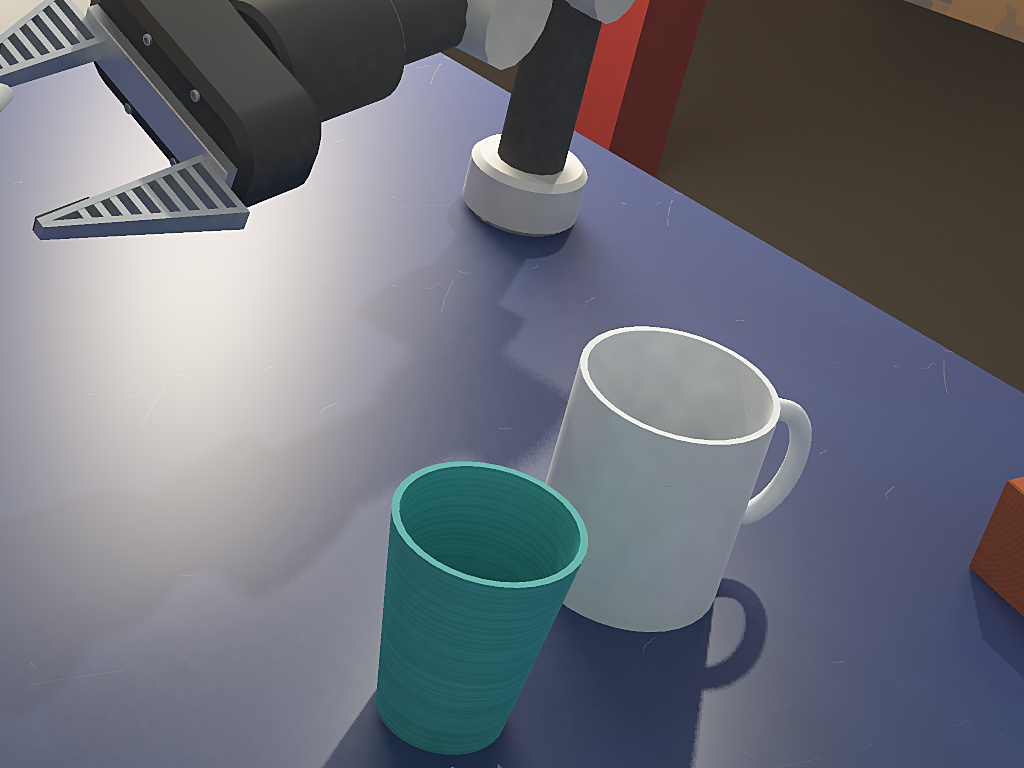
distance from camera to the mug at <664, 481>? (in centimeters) 80.2cm
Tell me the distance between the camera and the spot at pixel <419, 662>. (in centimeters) 73.0cm
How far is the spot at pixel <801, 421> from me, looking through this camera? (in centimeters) 86.6cm
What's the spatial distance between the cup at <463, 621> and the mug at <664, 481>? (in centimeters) 13.2cm
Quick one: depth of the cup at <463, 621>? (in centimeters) 70.9cm
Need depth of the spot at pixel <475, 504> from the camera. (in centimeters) 76.4cm
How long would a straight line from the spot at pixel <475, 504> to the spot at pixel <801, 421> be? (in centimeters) 18.0cm
